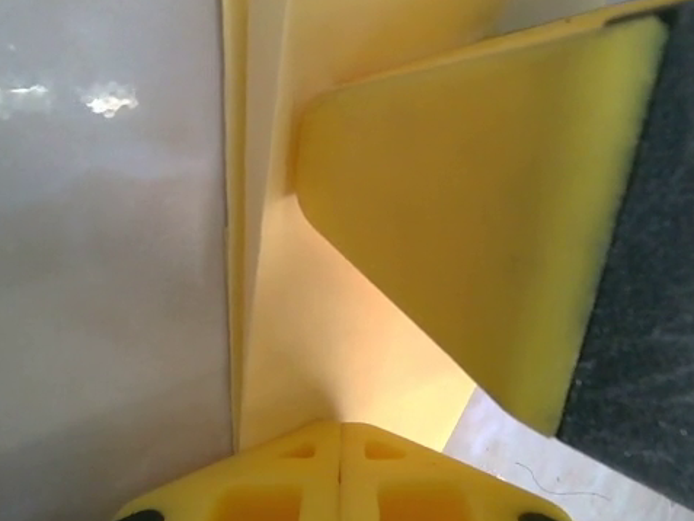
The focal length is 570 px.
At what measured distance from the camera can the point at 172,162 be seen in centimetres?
6.5

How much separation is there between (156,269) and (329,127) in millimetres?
26

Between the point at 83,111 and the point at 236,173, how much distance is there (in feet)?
0.063

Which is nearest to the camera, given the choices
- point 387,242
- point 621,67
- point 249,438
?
point 621,67

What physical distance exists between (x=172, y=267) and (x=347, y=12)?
0.040m

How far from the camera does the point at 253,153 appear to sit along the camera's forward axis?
0.070m

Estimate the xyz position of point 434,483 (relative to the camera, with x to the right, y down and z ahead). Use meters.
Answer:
(0.011, 0.027, 0.071)

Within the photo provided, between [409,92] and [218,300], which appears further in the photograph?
[218,300]

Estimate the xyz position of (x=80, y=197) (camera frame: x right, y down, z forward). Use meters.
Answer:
(-0.028, -0.007, 0.059)

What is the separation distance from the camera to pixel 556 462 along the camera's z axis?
0.158 m

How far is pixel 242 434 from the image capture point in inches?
3.16

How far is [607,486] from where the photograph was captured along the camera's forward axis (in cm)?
19.1

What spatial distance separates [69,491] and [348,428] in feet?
0.127

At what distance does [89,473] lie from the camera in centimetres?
6.8

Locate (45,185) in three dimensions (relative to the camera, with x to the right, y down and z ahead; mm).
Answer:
(-30, -8, 57)

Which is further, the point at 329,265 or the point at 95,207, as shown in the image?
the point at 329,265

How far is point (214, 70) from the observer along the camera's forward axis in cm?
6.6

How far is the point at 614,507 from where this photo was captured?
20.1cm

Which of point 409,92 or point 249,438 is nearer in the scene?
point 409,92

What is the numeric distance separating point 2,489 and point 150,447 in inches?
0.66

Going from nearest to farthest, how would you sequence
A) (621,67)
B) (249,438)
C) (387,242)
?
(621,67)
(387,242)
(249,438)

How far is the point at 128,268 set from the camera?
0.213 feet

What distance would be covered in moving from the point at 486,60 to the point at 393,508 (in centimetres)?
5.4
